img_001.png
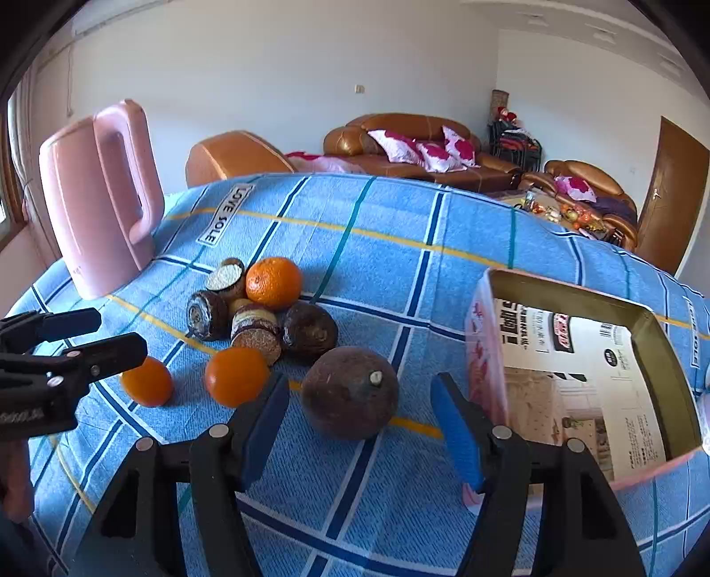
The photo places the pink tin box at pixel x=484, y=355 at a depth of 14 centimeters.
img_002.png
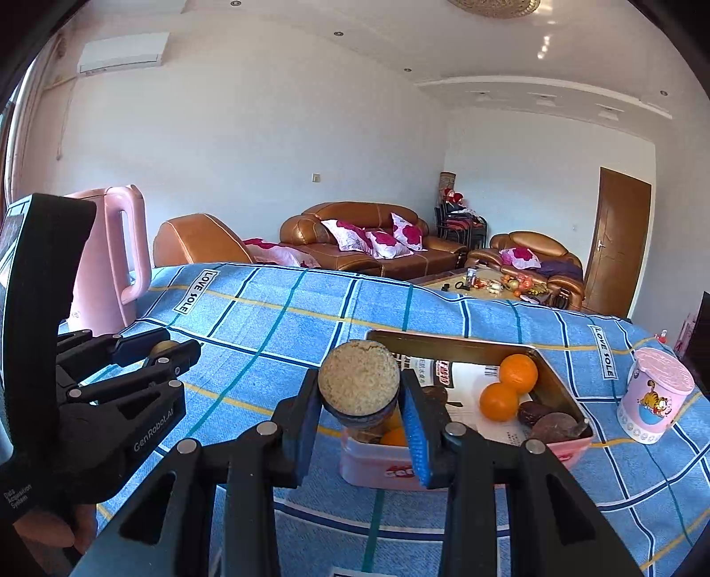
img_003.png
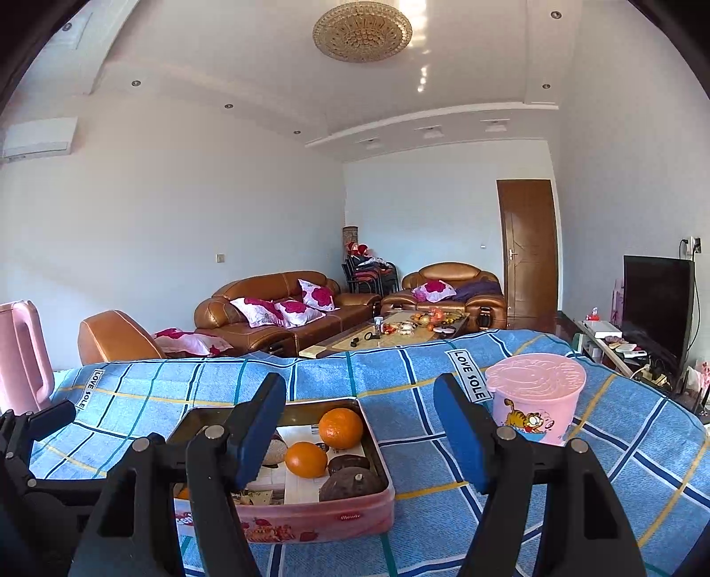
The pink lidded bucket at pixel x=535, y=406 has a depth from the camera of 18 centimeters.
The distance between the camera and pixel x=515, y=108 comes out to 231 centimeters.
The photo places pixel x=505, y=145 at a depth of 327 centimeters.
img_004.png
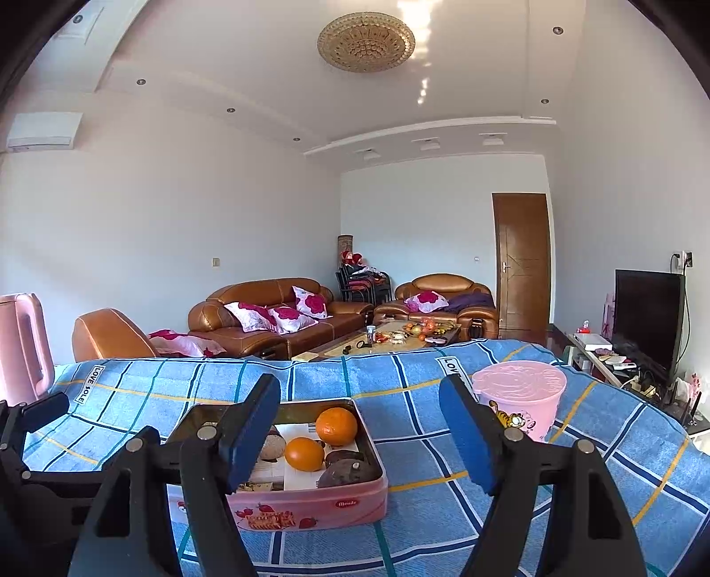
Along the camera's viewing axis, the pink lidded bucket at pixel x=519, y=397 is 21 centimeters out.
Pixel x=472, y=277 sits 389 centimeters from the camera.
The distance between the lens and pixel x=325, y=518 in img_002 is 13 centimeters.
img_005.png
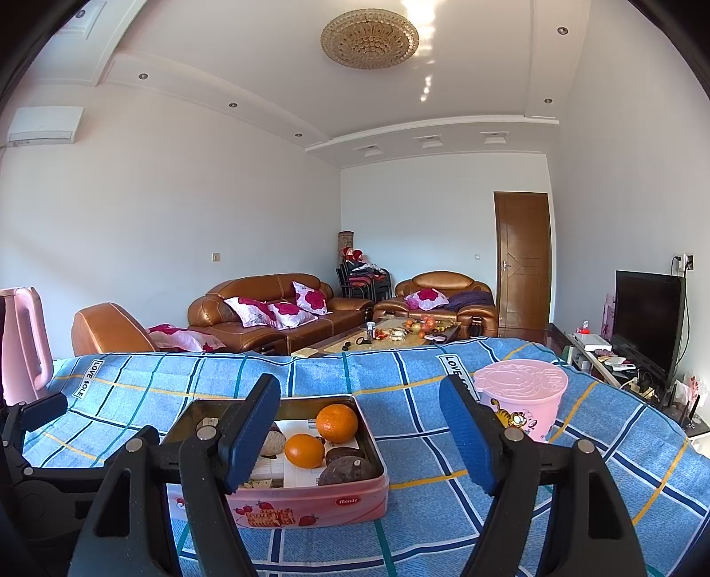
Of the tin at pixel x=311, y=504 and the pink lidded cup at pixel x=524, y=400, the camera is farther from the pink lidded cup.
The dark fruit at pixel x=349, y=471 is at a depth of 18 centimeters.
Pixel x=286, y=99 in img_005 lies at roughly 238 centimeters from the camera.
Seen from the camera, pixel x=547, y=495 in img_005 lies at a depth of 15 centimeters.
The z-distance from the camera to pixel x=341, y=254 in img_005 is 454 centimeters.
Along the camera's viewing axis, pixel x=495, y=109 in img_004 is 240 centimeters out.
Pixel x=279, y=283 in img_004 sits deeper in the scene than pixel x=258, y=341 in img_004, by 114 centimeters.
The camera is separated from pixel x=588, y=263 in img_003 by 234 centimeters.
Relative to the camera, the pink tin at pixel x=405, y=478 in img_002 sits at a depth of 15 centimeters.
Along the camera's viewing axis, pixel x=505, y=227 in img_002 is 359 centimeters out.
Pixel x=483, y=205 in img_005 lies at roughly 369 centimeters from the camera.
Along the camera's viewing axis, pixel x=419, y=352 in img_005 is 41 centimeters out.
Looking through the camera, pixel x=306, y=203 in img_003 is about 376 centimeters away.
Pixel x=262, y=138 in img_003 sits 290 centimeters from the camera.
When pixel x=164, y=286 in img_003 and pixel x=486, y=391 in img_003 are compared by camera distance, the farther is pixel x=164, y=286 in img_003.
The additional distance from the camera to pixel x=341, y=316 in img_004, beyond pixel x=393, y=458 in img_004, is 298 centimeters.
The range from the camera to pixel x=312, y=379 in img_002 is 10 centimeters.
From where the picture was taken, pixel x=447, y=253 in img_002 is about 309 centimeters away.
